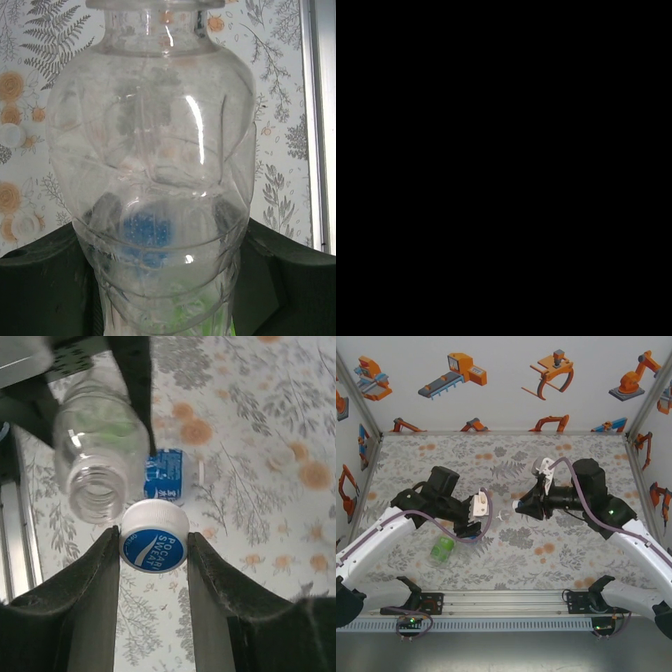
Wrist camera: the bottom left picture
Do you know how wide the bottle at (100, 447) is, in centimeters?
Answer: 5.6 centimeters.
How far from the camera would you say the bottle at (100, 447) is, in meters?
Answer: 0.178 meters.
